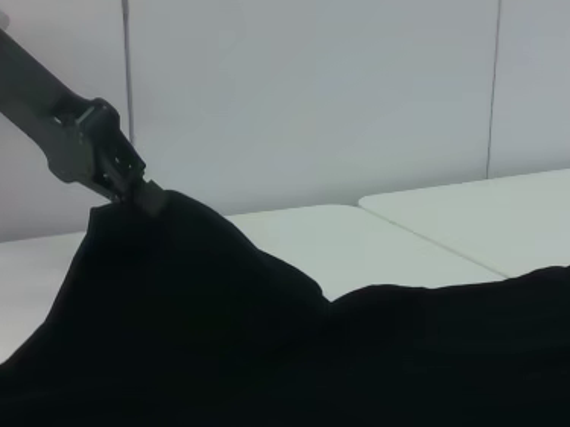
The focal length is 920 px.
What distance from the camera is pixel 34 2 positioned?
746 mm

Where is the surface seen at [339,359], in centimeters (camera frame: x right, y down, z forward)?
(3.2, 8.5, 53.4)

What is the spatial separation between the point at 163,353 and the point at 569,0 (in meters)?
0.65

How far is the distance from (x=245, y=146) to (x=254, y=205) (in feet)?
0.19

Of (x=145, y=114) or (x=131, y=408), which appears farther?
(x=145, y=114)

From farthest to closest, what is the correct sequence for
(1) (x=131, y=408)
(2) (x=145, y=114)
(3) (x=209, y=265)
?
(2) (x=145, y=114), (3) (x=209, y=265), (1) (x=131, y=408)

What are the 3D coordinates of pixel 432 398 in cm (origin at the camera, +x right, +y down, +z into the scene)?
(7.9, 10.0, 49.3)

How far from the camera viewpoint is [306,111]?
2.868 ft

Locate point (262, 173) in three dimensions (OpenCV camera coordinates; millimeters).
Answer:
(-22, -38, 872)

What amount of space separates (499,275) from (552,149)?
37.6 cm

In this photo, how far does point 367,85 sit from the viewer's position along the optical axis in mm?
893

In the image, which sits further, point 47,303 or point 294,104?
point 294,104

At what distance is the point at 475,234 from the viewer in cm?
78.9

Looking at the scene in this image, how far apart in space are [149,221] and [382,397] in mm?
195

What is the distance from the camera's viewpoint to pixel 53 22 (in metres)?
0.76

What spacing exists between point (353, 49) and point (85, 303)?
1.365 feet

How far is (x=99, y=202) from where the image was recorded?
80.7cm

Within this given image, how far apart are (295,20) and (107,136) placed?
322mm

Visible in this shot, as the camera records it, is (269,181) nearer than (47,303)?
No

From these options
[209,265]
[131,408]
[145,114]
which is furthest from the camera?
[145,114]

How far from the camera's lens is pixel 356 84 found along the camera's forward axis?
88.8 centimetres

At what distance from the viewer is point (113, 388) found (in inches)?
19.51

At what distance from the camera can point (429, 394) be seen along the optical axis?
49.8cm
